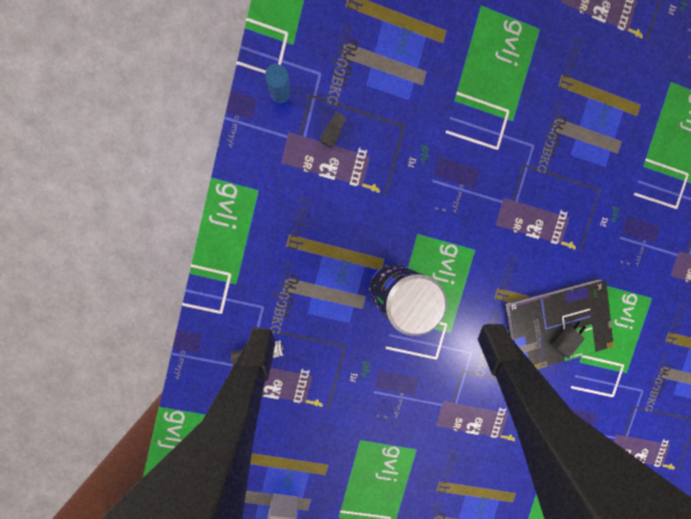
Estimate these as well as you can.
What's the camera depth reading for the point at (261, 271), in cm?
44.8 centimeters
Which is closer to where the photo was taken from, the block at (283, 507) or the point at (27, 386)?
The block at (283, 507)
Compute the norm of the vector from the block at (283, 507) to the charger at (569, 341). I need it in cm.
50.6 centimeters
Looking at this photo, is the can at (408, 298) farther from the camera than the plug at (333, 130)?
No
Measure the straight-line distance from the cylinder at (278, 82) to the point at (249, 249). I need it in cm.
21.6 centimeters
farther from camera: the charger at (569, 341) or the point at (429, 308)?
The charger at (569, 341)
Estimate how far from the lens the cylinder at (278, 82) is. I need it in cm.
37.8 centimeters
Out of the book at (557, 314) and the point at (8, 245), which one is the farther away?
The point at (8, 245)
